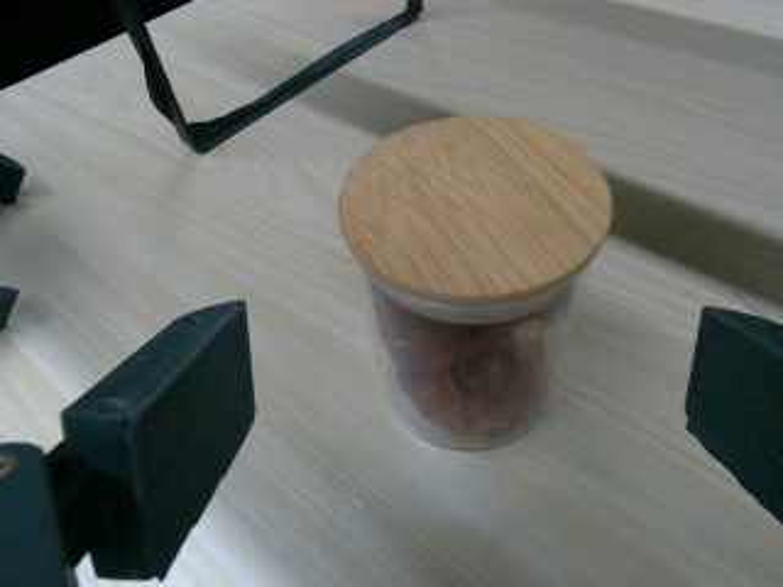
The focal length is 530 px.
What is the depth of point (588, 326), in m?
0.210
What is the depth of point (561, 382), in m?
0.195
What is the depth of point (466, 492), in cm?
17.3
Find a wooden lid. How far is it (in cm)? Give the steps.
Position in the image: (475, 199)
Endpoints: (341, 211), (610, 211)
Apparent size = 610 − 341 = 269 px
Physical size ≈ 6.4 cm
Depth = focal length × physical size ÷ apparent size = 530 × 6.4 ÷ 269 = 12.6 cm
